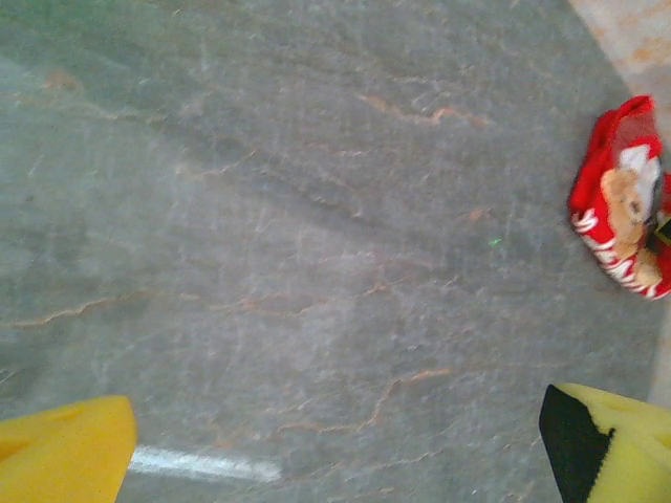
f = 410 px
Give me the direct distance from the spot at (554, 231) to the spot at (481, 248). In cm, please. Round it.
Roughly 15 centimetres.
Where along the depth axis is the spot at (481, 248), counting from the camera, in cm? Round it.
Roughly 45 centimetres.
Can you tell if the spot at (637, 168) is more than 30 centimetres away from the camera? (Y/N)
Y.
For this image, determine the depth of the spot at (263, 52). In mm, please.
Roughly 307 millimetres.
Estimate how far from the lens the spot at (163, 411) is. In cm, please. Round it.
Roughly 27 centimetres.
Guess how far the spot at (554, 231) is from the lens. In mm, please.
Roughly 532 millimetres.
